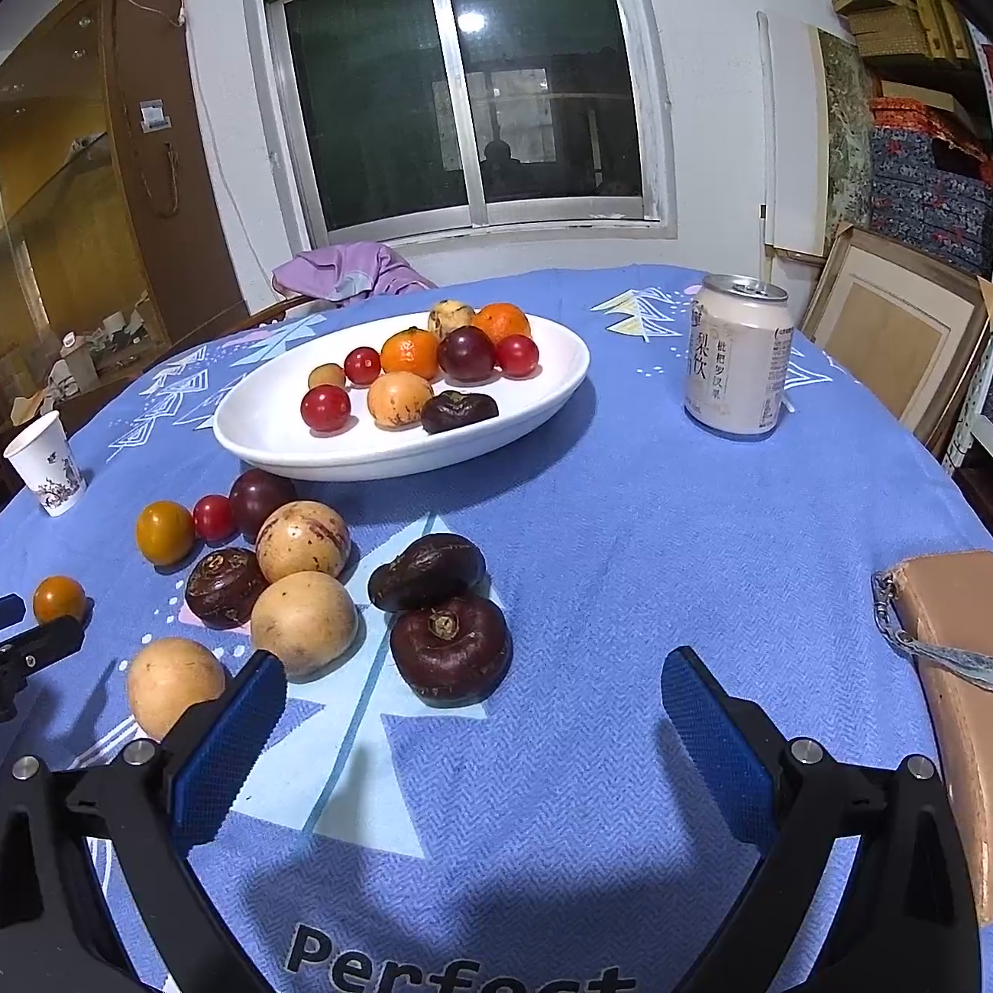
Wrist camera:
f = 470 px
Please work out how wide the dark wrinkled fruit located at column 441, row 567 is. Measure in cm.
Something like 2.4 cm.
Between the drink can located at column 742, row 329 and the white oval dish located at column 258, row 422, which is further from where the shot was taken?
It's the white oval dish.
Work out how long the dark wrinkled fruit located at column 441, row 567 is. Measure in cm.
Around 4.5 cm, longest side.
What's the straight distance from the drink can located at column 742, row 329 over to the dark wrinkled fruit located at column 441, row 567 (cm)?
Around 20.1 cm.
